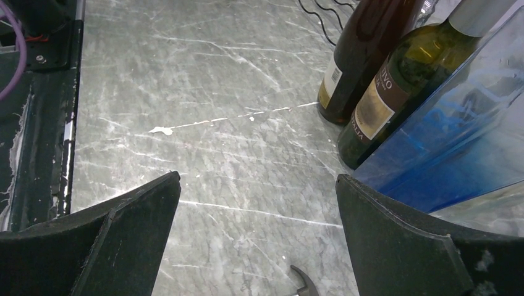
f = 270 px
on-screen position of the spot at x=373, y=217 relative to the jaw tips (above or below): below
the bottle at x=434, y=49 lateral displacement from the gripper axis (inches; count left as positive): -5.7
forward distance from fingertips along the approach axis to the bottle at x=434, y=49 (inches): 4.8
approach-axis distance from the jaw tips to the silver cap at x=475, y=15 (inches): 4.3
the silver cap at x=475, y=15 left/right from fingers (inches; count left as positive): -6.0
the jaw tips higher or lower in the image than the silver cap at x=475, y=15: lower
